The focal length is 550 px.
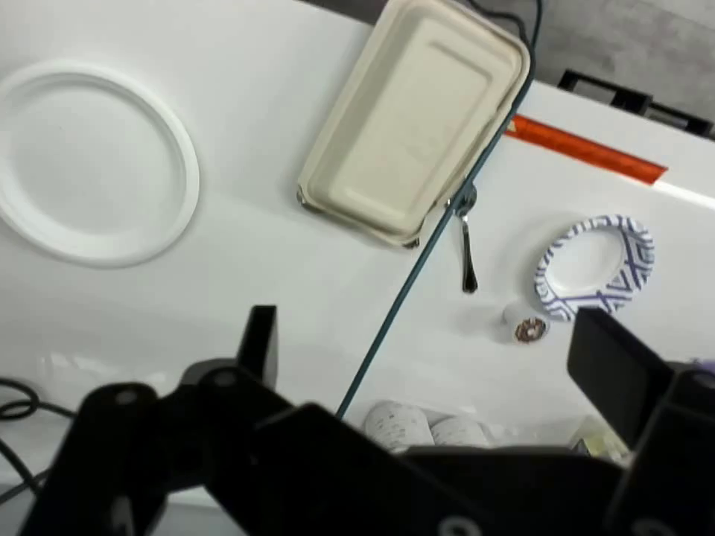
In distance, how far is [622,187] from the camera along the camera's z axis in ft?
2.247

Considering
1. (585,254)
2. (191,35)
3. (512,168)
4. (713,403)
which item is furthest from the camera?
(585,254)

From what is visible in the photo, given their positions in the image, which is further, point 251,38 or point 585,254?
point 585,254

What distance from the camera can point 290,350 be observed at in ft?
2.382

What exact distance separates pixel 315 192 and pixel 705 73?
131.6cm

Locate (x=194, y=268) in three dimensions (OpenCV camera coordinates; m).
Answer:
(-0.196, 0.000, 0.641)

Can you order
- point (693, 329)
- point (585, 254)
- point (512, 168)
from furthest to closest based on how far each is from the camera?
1. point (693, 329)
2. point (585, 254)
3. point (512, 168)

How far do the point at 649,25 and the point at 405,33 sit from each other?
1.136 meters

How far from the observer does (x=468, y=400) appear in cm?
84.0

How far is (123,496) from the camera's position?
8.1cm

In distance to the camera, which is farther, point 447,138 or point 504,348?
point 504,348

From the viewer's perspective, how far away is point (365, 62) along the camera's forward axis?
52.1 centimetres

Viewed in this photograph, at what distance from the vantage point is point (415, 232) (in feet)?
2.049

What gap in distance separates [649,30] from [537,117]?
981mm

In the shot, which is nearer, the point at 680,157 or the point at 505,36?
the point at 505,36

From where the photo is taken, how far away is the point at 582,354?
6.24 inches

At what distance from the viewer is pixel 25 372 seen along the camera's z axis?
0.677 metres

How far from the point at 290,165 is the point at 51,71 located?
247 mm

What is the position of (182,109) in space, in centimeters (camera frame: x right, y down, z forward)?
(-17.9, -16.2, 54.7)

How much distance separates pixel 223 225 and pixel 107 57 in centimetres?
20.7

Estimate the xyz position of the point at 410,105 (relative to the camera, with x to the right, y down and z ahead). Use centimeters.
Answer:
(4.9, -15.5, 52.6)

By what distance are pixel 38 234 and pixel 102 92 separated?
175mm

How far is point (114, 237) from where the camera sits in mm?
602
